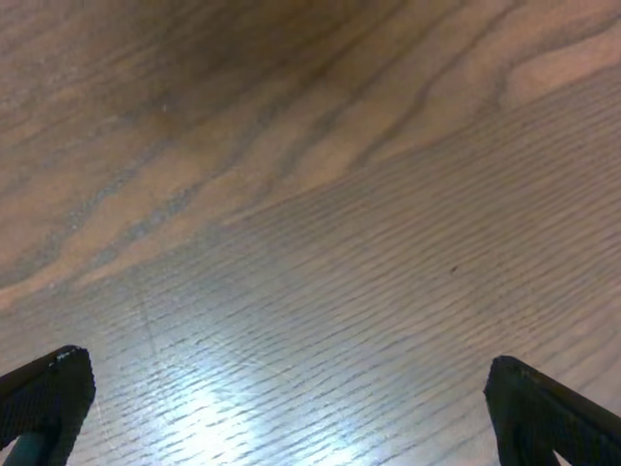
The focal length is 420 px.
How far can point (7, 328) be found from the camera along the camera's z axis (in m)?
0.192

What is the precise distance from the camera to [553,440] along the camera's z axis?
0.258 feet

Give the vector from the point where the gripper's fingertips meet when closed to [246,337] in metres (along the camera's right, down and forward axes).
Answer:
(-0.026, 0.017, 0.110)

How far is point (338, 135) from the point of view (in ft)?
0.652

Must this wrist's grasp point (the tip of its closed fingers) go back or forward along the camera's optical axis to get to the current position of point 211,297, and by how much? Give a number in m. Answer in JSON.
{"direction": "forward", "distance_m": 0.106}

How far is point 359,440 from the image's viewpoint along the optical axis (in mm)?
217

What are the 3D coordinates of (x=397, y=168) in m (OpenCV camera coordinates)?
(0.041, -0.031, 0.204)

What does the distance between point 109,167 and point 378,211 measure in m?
0.128

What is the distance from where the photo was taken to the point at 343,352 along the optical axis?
21.1 centimetres

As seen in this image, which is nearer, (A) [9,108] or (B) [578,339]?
(A) [9,108]

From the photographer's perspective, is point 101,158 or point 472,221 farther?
point 472,221

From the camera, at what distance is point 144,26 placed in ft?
0.603

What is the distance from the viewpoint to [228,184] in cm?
19.6

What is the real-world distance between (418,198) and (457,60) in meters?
0.067

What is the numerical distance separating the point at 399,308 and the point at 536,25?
0.492 feet

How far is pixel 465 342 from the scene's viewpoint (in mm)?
217

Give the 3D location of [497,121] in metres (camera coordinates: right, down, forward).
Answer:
(0.090, -0.054, 0.206)

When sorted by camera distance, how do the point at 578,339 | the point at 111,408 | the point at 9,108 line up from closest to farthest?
the point at 9,108 < the point at 111,408 < the point at 578,339

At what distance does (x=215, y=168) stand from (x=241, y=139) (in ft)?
0.060

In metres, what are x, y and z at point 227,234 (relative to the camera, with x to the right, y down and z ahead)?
(-0.040, 0.001, 0.198)

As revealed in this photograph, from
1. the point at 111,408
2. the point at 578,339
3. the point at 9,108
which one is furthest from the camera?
the point at 578,339

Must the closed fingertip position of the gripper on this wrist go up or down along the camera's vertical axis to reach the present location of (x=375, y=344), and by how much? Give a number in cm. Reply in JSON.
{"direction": "down", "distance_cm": 2.2}

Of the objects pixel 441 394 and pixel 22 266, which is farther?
pixel 441 394

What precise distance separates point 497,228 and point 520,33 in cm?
9.3

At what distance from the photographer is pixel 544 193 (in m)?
0.213

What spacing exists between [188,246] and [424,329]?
12.4cm

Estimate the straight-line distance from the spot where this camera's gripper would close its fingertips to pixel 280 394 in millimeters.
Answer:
125
